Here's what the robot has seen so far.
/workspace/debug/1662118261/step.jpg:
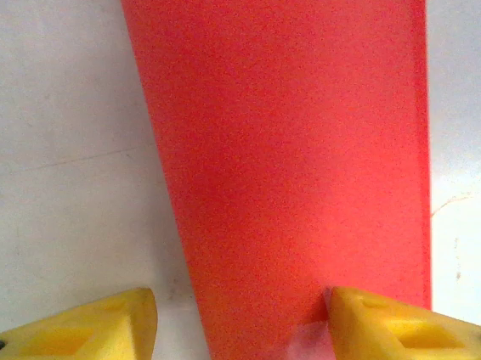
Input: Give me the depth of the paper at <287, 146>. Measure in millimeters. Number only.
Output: 98
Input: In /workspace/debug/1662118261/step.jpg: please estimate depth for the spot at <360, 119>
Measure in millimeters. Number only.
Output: 104
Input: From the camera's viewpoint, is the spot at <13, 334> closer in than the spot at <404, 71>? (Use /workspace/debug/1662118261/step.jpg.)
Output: yes
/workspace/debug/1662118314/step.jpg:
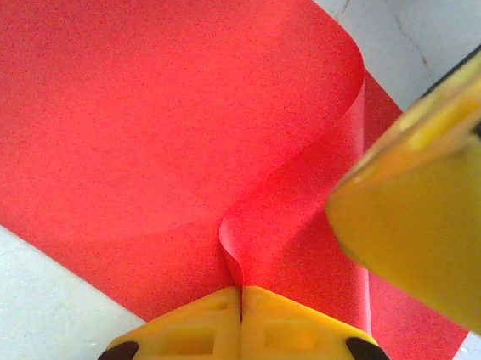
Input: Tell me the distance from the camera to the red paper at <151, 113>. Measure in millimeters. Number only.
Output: 86
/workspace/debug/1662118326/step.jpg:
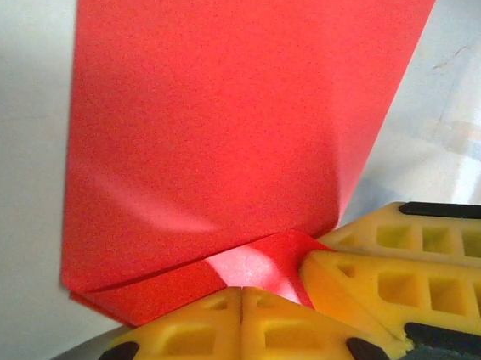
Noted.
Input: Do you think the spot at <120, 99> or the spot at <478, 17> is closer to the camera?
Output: spot at <120, 99>
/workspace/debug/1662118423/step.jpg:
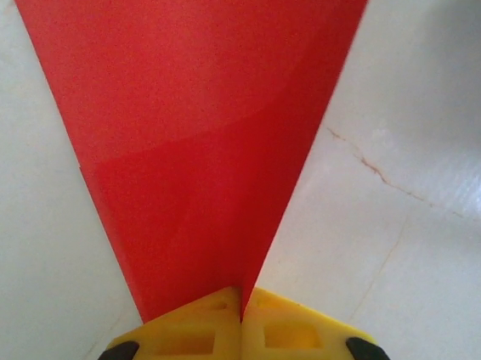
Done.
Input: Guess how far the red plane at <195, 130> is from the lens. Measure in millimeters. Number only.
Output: 92
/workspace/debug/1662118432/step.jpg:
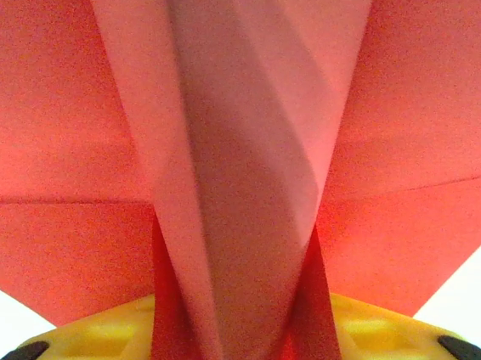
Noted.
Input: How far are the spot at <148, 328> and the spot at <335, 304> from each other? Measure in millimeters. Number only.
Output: 43
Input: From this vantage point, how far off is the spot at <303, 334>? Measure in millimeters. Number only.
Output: 79
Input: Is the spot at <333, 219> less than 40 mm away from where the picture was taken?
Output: no
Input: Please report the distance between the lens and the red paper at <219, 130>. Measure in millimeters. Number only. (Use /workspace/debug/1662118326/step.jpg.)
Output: 67
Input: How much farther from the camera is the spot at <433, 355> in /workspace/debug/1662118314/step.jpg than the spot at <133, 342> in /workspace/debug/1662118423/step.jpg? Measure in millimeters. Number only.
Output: 54
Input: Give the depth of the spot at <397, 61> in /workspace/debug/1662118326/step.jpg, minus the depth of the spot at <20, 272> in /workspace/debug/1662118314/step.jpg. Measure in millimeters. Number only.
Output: 31
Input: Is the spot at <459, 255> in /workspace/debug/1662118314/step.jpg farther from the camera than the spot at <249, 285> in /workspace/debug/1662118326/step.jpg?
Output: no
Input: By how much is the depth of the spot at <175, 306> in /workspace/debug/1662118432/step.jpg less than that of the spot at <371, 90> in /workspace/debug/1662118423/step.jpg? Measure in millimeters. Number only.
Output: 37
